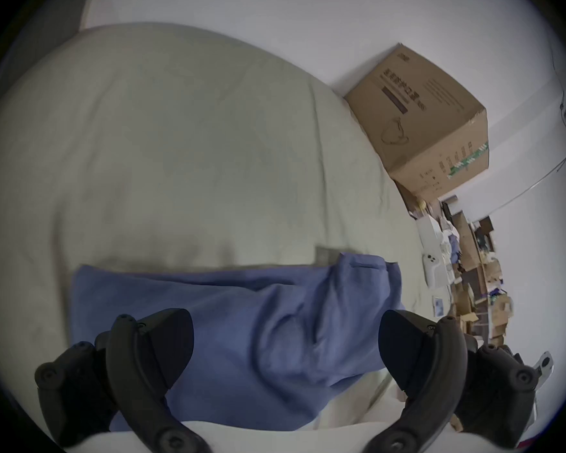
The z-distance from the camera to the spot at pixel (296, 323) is 176 millimetres.
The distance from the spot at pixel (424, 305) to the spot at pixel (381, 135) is 681 millimetres.
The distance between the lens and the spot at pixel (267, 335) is 153 millimetres.
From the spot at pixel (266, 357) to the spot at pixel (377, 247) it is 312 millimetres.
